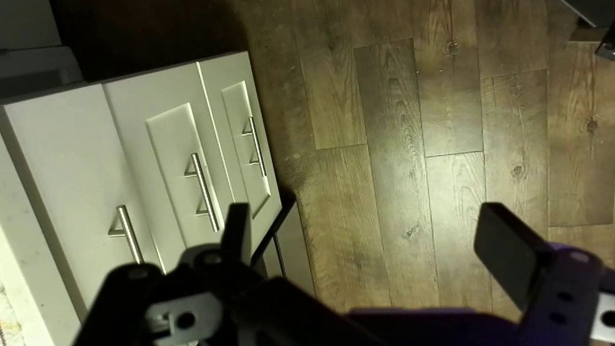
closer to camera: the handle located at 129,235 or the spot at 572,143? The handle located at 129,235, it seems.
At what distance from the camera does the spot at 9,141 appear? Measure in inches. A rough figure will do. Close to 16 inches.
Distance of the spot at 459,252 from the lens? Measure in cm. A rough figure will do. It's roughly 132 centimetres from the lens.
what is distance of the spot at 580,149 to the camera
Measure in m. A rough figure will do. Close to 1.14 metres.
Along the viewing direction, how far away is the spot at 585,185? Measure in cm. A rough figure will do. Roughly 117 centimetres.
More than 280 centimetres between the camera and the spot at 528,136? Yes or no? No.
